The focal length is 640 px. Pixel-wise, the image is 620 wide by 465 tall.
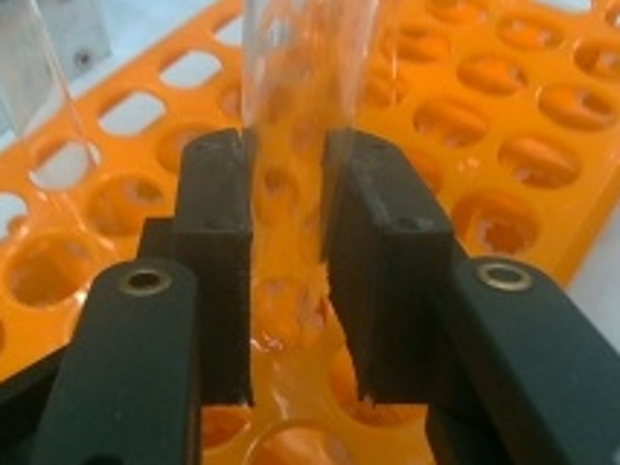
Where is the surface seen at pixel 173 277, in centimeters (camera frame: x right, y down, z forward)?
(-1.6, 0.5, 7.3)

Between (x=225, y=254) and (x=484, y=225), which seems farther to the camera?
(x=484, y=225)

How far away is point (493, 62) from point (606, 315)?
0.248 feet

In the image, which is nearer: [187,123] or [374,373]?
[374,373]

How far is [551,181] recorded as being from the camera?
14.9 centimetres

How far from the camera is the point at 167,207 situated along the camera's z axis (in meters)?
0.140

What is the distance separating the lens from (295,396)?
0.114 meters

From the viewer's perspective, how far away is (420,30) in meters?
0.181

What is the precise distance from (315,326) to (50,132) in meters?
0.088

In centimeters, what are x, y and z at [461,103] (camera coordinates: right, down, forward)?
(3.7, -3.3, 16.2)

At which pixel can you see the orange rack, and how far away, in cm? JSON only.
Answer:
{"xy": [560, 88], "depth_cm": 16.6}

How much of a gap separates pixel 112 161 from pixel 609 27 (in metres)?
0.140

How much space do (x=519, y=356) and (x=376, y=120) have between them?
102 millimetres

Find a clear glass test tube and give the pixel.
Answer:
(318,4)

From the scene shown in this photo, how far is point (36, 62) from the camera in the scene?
5.08 inches

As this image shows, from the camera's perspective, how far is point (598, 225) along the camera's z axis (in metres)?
0.144

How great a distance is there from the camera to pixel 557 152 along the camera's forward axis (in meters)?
0.153

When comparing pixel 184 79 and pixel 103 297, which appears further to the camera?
pixel 184 79

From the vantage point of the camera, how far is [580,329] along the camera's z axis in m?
0.069
